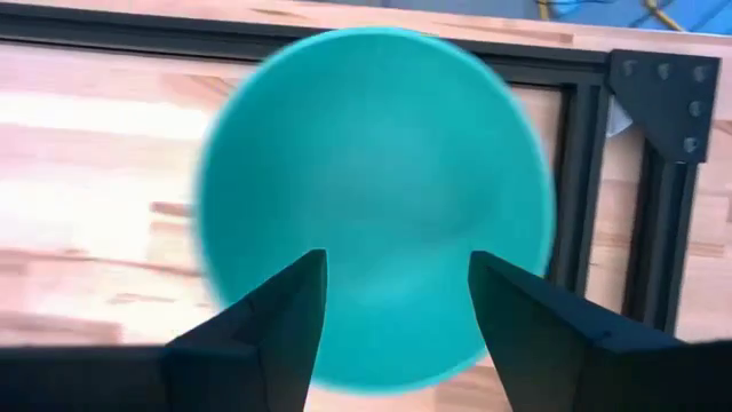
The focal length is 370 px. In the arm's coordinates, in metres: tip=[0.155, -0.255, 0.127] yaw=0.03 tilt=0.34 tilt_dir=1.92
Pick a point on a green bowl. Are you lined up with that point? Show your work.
Green bowl: pixel (374, 164)
Spot straight below the gripper: (403, 228)
Error right in the picture ≈ -0.019 m
Error up in the picture ≈ 0.043 m
Picture right, in the arm's axes = (cos(yaw), sin(yaw)) = (cos(0.03), sin(0.03)) = (1.000, 0.030)
Picture up, in the arm's axes = (-sin(yaw), cos(yaw)) = (-0.030, 1.000)
Move = error right × picture right + error up × picture up = -0.019 × (1.000, 0.030) + 0.043 × (-0.030, 1.000) = (-0.020, 0.042) m
Target = tip + move = (0.155, -0.255) + (-0.020, 0.042) = (0.135, -0.213) m
Length of the move = √((-0.020)² + 0.042²) = 0.047 m
Lined up (within 0.02 m)? 0.047 ≥ 0.02, so no
